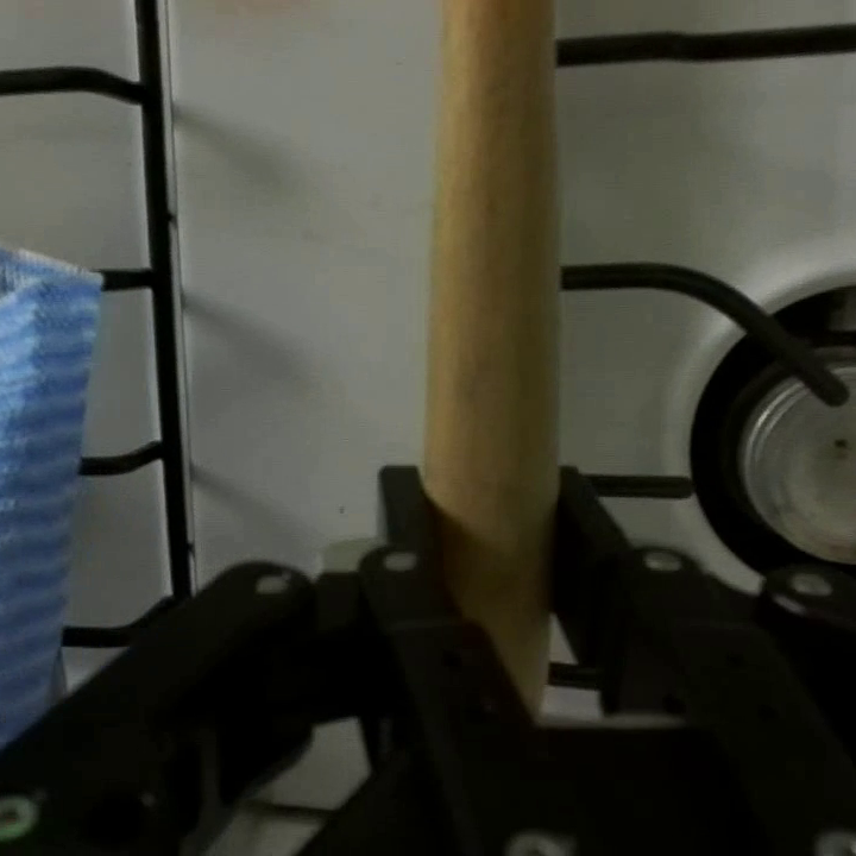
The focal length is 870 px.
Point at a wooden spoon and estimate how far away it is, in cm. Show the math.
Position in the image: (495, 239)
Edges: (427, 356), (557, 357)
Span in pixels = √((557 − 427)² + (357 − 356)²) = 130 px
Real span ≈ 2.2 cm
Depth = focal length × real span ÷ span in pixels = 870 × 2.2 ÷ 130 = 14.7 cm
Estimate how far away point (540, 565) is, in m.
0.149
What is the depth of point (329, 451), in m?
0.286
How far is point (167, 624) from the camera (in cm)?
11.1
